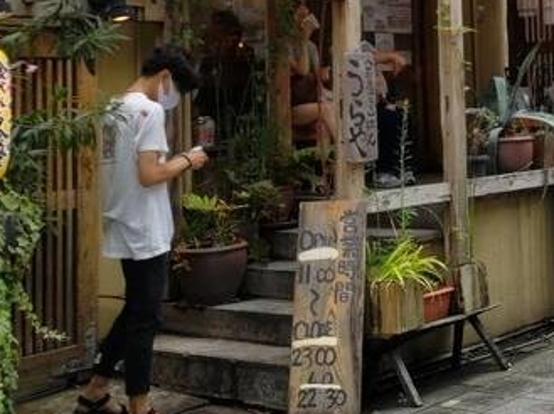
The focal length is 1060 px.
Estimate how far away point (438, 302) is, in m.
7.090
